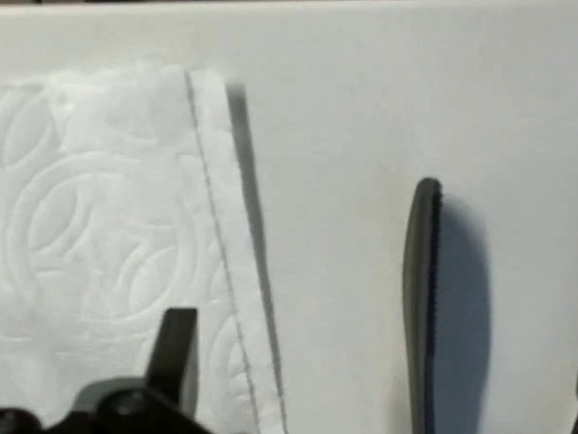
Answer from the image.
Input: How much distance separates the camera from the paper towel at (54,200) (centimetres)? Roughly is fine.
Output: 22 cm
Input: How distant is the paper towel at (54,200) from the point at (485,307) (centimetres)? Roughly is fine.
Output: 14 cm
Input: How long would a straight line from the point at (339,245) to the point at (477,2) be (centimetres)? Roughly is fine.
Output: 8 cm
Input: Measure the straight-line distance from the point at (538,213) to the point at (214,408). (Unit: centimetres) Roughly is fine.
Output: 12 cm
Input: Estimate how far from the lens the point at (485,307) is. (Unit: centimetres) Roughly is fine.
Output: 24 cm
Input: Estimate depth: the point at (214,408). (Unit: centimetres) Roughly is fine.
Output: 23 cm
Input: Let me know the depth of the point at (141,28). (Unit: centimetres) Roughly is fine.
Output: 21 cm
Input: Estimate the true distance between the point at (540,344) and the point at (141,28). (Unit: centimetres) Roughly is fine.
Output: 16 cm
